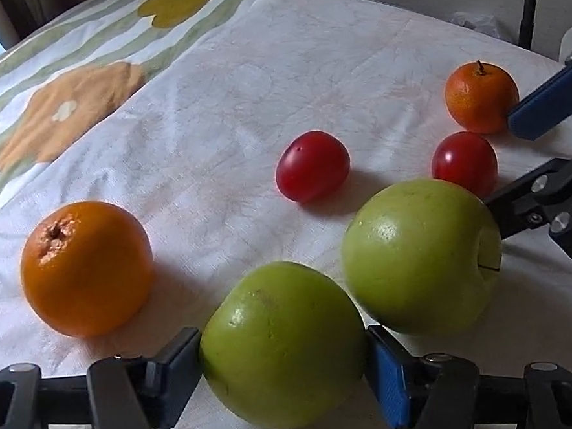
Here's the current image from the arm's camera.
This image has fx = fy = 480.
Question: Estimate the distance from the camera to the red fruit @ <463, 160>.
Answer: 18.7 centimeters

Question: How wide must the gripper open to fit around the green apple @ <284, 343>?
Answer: 4.3 centimeters

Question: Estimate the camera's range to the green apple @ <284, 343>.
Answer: 12.0 centimeters

